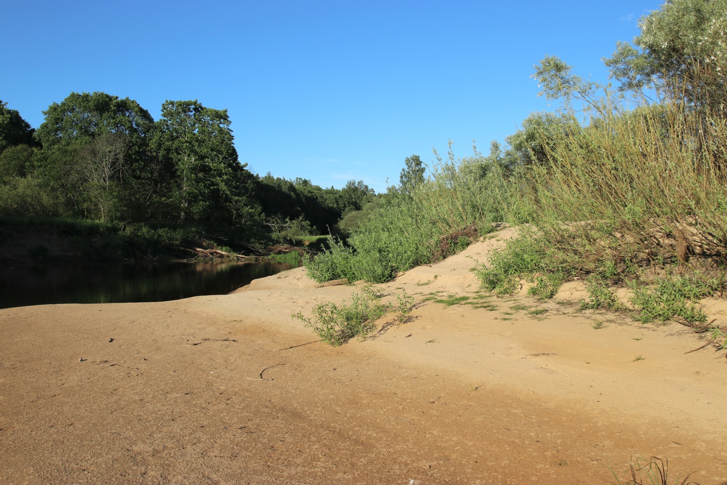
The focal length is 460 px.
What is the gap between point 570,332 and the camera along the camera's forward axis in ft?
18.7

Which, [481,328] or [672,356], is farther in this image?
[481,328]

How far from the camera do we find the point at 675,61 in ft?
37.4

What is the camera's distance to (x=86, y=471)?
3.12 meters

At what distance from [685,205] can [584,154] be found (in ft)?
5.39

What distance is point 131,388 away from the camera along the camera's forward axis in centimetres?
474

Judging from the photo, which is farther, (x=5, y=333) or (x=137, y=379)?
(x=5, y=333)

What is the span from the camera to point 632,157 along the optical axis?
642 centimetres

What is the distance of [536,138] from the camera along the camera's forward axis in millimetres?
19094

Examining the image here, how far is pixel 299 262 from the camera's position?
28.9 metres

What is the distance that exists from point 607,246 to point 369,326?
368cm

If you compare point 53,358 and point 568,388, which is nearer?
point 568,388

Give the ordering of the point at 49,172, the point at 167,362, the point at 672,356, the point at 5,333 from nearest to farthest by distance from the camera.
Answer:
1. the point at 672,356
2. the point at 167,362
3. the point at 5,333
4. the point at 49,172

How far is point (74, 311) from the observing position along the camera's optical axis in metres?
9.16

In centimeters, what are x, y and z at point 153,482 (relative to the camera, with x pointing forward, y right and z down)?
(299, -136, 155)

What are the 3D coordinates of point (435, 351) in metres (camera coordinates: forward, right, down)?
(5.50, 0.86, 1.30)

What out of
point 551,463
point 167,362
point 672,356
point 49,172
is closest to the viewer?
point 551,463

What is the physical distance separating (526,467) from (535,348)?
240 centimetres

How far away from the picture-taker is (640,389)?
397 centimetres

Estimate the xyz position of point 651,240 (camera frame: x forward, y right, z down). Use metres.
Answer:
(6.29, 3.93, -0.03)

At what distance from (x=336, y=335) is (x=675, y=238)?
4.70 meters

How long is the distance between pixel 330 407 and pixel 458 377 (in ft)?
4.50

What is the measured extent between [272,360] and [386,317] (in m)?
2.14
